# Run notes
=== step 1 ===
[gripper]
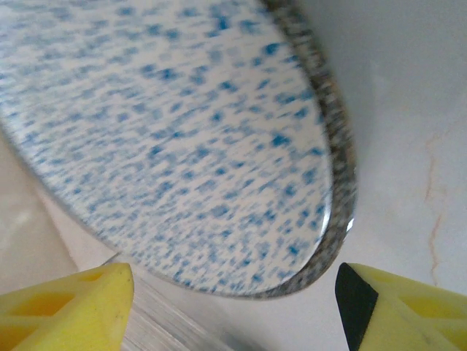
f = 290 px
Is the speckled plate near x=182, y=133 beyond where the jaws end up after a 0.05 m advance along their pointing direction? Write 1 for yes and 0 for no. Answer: 1
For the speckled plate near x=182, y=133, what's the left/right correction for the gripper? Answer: left 0.028 m
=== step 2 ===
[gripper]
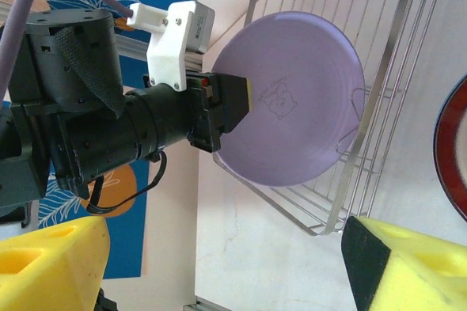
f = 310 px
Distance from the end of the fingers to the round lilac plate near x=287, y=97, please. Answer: 0.291 m
